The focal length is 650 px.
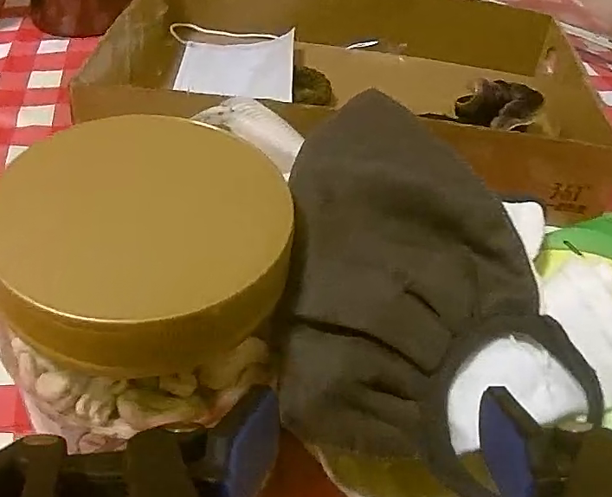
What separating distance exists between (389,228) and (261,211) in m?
0.043

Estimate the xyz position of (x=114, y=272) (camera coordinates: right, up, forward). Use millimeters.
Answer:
(-48, -6, 158)

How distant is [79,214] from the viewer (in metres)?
0.172

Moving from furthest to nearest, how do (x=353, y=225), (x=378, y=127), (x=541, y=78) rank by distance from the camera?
(x=541, y=78), (x=378, y=127), (x=353, y=225)

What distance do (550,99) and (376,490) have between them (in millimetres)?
391

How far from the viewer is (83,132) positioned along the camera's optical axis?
199 mm

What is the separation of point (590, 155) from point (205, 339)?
11.08 inches

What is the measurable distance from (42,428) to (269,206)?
0.333ft

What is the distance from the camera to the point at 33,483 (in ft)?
0.275

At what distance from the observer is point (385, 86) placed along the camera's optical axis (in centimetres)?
49.6

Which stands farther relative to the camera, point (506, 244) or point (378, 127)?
point (378, 127)

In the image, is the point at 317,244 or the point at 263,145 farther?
the point at 263,145

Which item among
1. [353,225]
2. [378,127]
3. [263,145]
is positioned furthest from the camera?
[263,145]

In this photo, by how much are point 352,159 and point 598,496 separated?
15.7 cm

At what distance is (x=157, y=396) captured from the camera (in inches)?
6.69

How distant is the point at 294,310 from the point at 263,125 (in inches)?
5.55

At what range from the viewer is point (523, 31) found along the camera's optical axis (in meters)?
0.510

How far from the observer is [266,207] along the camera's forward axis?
0.183m

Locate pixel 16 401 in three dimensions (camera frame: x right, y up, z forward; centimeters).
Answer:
(-13.5, -7.0, 27.2)

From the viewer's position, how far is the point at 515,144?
0.349 metres

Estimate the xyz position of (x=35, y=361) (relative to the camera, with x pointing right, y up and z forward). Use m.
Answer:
(-0.077, -0.032, 0.170)

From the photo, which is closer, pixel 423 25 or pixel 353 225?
pixel 353 225

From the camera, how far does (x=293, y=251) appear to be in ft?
0.624
